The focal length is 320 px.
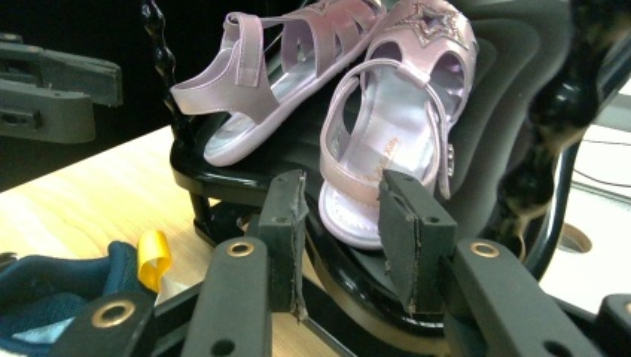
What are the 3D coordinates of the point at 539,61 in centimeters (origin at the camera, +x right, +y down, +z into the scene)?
(14.9, -7.7, 21.3)

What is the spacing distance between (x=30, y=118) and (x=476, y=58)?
0.870ft

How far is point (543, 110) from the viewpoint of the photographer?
88 millimetres

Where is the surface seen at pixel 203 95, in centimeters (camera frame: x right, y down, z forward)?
(-7.0, -5.2, 20.3)

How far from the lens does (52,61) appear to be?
0.578ft

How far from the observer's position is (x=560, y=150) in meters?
0.092

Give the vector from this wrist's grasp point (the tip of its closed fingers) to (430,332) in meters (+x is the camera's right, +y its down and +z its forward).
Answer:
(0.044, 0.064, 0.034)

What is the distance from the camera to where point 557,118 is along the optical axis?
3.38 inches

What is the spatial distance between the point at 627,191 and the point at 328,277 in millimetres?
433

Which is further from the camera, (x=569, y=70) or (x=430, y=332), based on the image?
(x=430, y=332)

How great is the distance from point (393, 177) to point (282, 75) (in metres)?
0.210

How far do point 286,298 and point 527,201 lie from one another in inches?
3.18

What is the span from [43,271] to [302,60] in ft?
0.778

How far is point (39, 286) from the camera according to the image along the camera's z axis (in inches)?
7.89

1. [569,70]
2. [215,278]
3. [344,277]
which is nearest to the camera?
[215,278]

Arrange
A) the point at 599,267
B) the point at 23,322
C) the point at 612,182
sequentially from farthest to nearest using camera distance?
the point at 612,182 → the point at 599,267 → the point at 23,322

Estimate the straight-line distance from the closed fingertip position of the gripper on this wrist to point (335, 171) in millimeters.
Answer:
37

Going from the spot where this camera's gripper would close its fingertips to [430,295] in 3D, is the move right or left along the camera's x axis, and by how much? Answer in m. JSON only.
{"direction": "right", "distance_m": 0.019}

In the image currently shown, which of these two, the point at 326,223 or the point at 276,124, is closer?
the point at 326,223

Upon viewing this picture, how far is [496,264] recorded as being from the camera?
2.48 inches

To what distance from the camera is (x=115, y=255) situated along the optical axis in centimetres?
18.0

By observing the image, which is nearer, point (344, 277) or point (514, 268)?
point (514, 268)

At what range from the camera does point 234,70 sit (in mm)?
202

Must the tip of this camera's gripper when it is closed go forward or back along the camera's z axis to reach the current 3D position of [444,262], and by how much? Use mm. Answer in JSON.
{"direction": "back", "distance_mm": 39}

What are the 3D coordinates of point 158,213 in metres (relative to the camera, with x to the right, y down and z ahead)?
(-0.175, 0.040, 0.362)

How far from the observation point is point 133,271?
0.177 meters

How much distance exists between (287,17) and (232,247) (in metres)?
0.212
